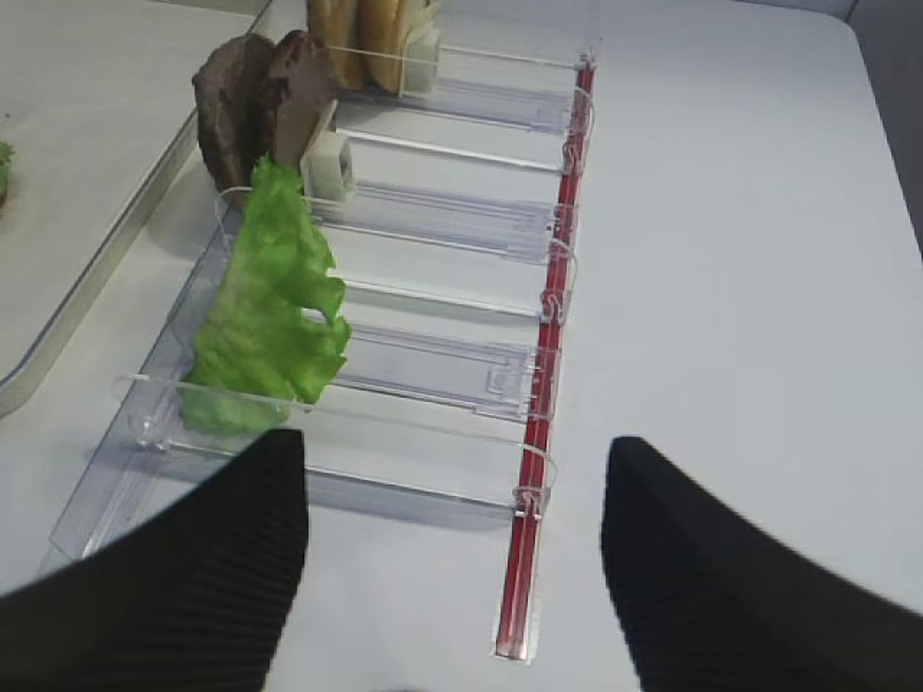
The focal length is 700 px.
- measured fingertip distance to the red strip (centimeters): 22.5
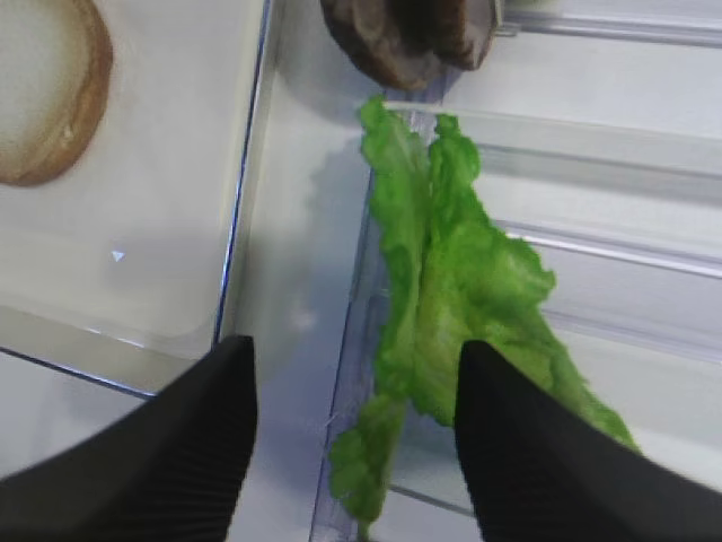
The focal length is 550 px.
- measured fingertip distance to the cabbage at column 495, row 294 (centimeters): 3.3
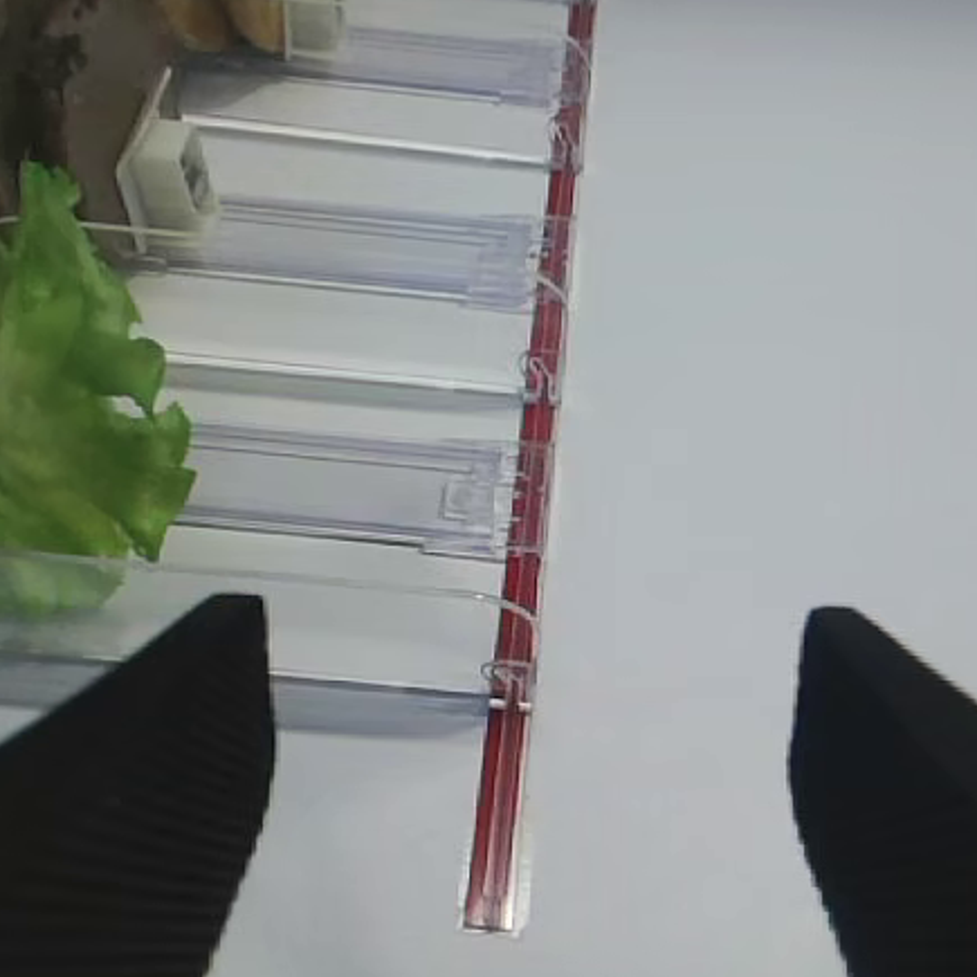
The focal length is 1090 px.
- measured fingertip distance to the red strip at column 540, row 376 (centimeters): 24.6
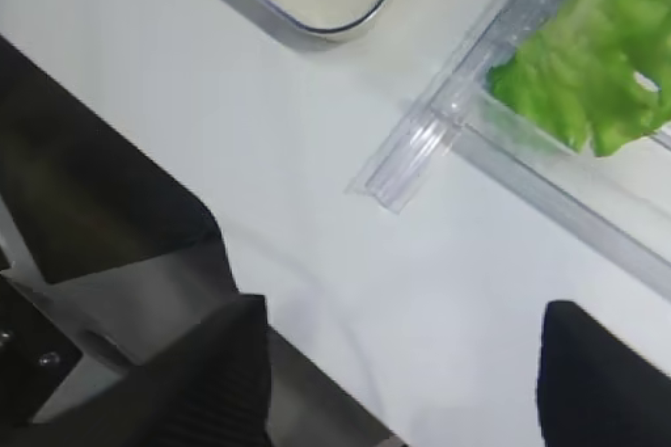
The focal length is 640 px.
- measured fingertip distance to the cabbage at column 613, row 29 (centimeters): 16.4
